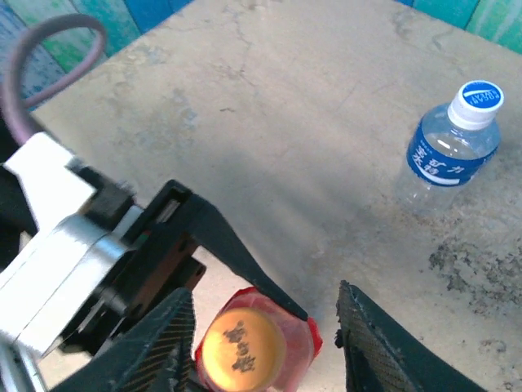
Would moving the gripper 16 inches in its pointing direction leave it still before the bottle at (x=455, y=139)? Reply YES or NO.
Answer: NO
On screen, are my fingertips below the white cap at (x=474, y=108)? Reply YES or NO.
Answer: YES
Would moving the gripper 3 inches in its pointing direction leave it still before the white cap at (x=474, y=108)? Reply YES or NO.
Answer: YES
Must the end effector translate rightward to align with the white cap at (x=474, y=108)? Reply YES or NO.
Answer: YES
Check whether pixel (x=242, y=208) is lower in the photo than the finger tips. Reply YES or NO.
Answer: NO
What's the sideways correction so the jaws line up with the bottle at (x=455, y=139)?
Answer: Right by 0.15 metres
